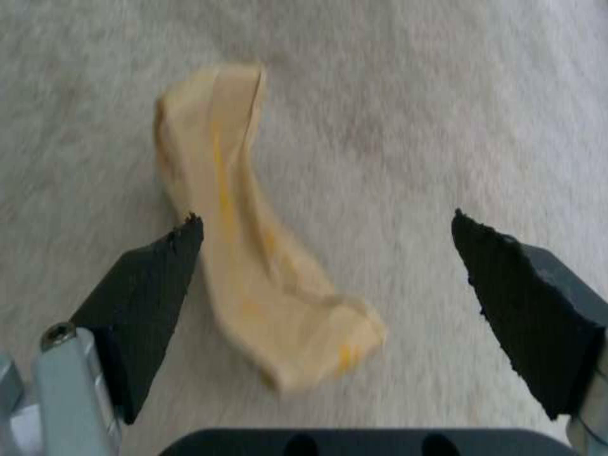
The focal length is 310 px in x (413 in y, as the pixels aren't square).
How far does the camera sit from the spot at pixel (277, 332)? 6.1in
Next, the distance between the spot at pixel (397, 158) and the spot at pixel (261, 273). 8.8in
What is the depth value of the spot at pixel (61, 308)? 6.6in
Could you estimate how far the spot at pixel (65, 130) is from the camera? 7.6in
What depth would a depth sensor at the camera report for the spot at pixel (397, 158)? 13.6in
I'd like the distance from the camera to the spot at pixel (261, 273). 7.2in
